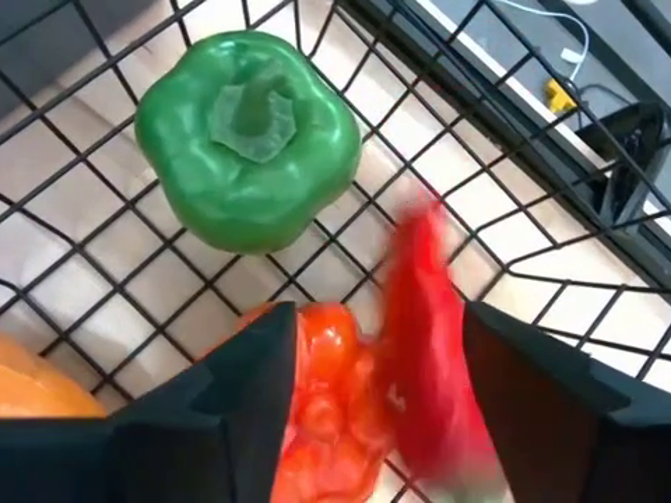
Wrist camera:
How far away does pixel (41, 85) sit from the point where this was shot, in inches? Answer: Along the camera's viewing axis, pixel (41, 85) is 8.1 inches out.
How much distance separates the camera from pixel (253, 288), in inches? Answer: The z-distance from the camera to pixel (253, 288) is 8.4 inches.
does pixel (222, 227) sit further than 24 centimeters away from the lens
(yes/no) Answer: no
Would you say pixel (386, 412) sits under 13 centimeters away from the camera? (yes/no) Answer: no
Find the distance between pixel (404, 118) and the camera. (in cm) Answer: Looking through the camera, pixel (404, 118) is about 24.3 centimeters away.
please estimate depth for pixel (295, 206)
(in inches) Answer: In camera coordinates, pixel (295, 206) has a depth of 5.9 inches.
